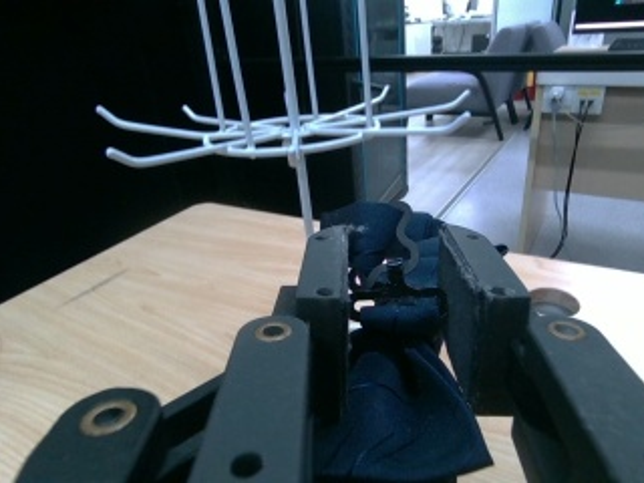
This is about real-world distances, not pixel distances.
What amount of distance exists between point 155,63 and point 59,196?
49.2cm

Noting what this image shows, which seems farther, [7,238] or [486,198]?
[486,198]

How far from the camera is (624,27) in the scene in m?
1.459

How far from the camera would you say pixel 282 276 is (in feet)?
1.642

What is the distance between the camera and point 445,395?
87 millimetres

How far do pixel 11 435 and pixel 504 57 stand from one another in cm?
109.6

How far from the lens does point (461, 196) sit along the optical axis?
2262mm

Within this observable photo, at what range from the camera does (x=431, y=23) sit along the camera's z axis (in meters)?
4.483

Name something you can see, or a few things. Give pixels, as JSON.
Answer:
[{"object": "dark blue bow tie", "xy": [391, 272]}]

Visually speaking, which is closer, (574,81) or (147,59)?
(574,81)

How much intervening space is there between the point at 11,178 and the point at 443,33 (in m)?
4.456

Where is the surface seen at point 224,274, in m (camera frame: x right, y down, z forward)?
(-0.112, 0.039, 0.519)

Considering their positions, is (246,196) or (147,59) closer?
(147,59)

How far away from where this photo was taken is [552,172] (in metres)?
1.395

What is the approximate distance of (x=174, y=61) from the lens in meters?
1.430

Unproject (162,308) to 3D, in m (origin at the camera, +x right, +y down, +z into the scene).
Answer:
(-0.166, 0.071, 0.471)

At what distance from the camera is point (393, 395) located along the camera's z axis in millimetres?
89

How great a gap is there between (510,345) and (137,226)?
1.518 meters
